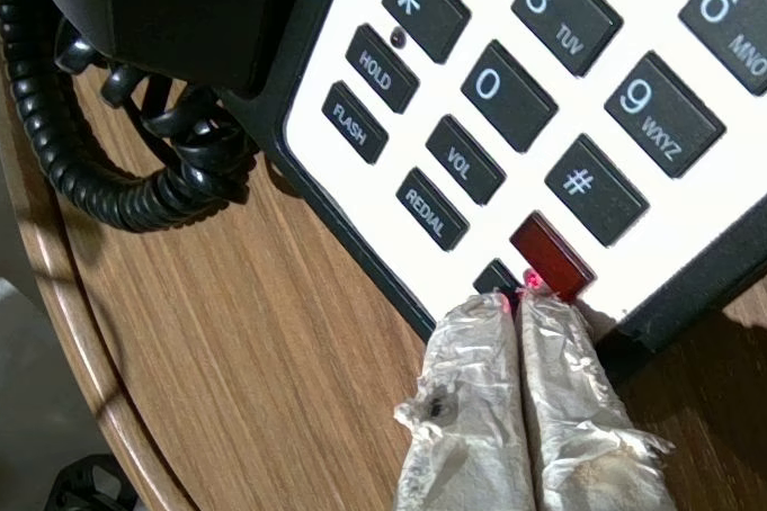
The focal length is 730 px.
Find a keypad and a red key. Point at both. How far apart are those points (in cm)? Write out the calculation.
Keypad: at (516, 100), depth ≈ 11.4 cm
Red key: at (552, 257), depth ≈ 12.1 cm
Offset in the image plane ≈ 2.4 cm
Depth offset = 12.1 - 11.4 = 0.7 cm
Total distance = √(offset in the image plane² + depth offset²) = √(2.4² + 0.7²) = 2.5 cm
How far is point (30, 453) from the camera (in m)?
0.56
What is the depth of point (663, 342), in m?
0.12
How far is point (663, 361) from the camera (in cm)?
15.4
